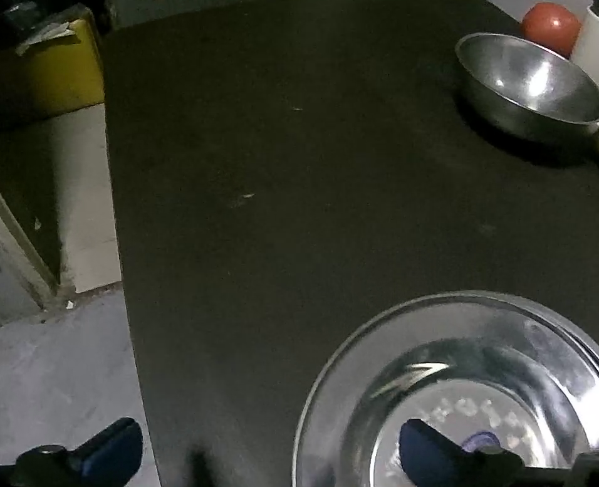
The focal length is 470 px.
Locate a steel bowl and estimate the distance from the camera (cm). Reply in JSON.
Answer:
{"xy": [532, 86], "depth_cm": 34.9}

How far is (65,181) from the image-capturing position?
1380 mm

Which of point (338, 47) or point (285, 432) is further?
point (338, 47)

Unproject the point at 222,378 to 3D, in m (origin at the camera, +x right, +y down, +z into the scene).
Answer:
(-0.037, 0.065, 0.218)

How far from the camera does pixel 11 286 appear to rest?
98.9 centimetres

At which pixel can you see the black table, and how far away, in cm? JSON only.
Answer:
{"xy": [297, 183], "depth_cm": 30.1}

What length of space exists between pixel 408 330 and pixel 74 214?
131.3cm

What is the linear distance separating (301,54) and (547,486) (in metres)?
0.40

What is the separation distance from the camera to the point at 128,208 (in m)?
0.29

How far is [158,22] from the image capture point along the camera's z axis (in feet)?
1.52

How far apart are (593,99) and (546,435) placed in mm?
270

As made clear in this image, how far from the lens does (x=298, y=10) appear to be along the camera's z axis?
0.47 meters

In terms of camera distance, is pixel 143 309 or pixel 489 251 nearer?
pixel 143 309

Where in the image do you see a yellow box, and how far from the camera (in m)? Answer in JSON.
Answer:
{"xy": [59, 64], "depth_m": 1.419}

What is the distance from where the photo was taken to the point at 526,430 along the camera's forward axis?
0.638ft

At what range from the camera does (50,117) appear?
5.208 feet

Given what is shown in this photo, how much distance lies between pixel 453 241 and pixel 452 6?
0.39 m

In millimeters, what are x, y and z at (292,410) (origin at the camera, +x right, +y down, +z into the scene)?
(-3, 78, 209)

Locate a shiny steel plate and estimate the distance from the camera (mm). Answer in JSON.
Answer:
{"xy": [517, 358], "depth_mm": 206}

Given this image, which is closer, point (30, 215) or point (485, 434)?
point (485, 434)

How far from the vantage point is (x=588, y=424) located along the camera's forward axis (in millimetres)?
183
